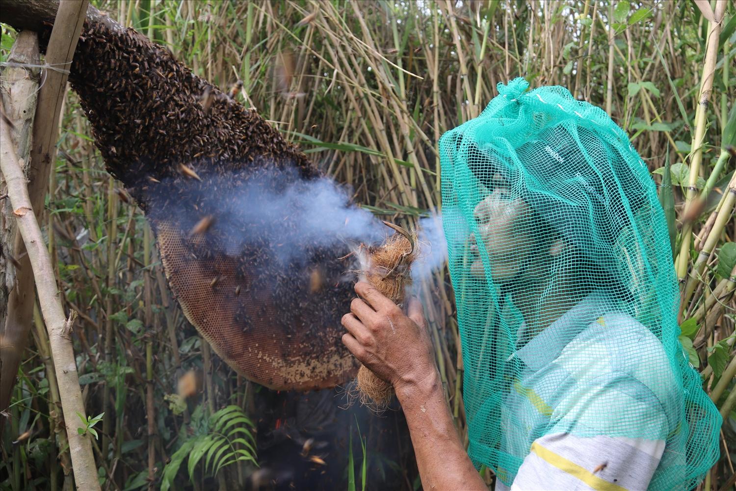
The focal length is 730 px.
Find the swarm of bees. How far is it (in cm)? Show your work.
Position in the image: (188, 213)
Edge pixels: (99, 24), (323, 386)
Span in pixels = √((323 - 99)² + (386 - 24)²) = 426 px
Actual span ≈ 55.9 cm
Distance from the camera = focal length · actual span / span in pixels = 730 · 55.9 / 426 = 95.8 cm
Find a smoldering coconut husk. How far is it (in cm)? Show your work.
Position in the image: (390, 285)
Edge pixels: (371, 405), (394, 226)
Span in pixels = √((394 - 371)² + (405 - 226)²) = 180 px
Actual span ≈ 23.1 cm
Distance from the camera = focal length · actual span / span in pixels = 730 · 23.1 / 180 = 93.7 cm
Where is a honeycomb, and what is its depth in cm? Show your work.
Position in the image: (255, 318)
Edge pixels: (157, 241), (345, 380)
Span in pixels = √((345 - 157)² + (380 - 241)²) = 234 px
Actual span ≈ 32.3 cm
Distance from the camera = focal length · actual span / span in pixels = 730 · 32.3 / 234 = 100.8 cm
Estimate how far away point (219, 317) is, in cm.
97.6
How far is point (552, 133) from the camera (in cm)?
85.5
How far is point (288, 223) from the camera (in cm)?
103.8
